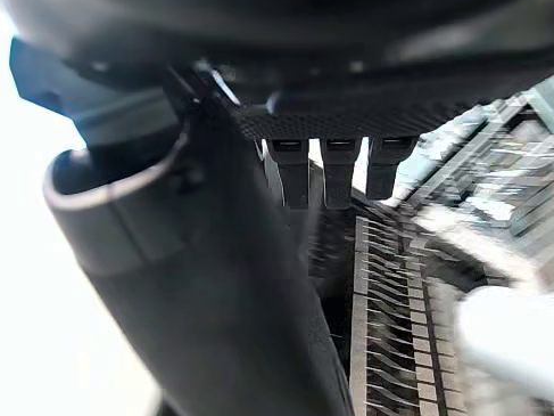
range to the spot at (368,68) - 5.4 cm
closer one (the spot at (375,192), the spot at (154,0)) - The spot at (154,0)
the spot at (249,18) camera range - 4.8 cm
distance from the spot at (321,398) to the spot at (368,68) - 7.3 cm
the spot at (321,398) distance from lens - 8.0 cm
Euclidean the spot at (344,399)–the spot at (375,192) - 8.1 cm
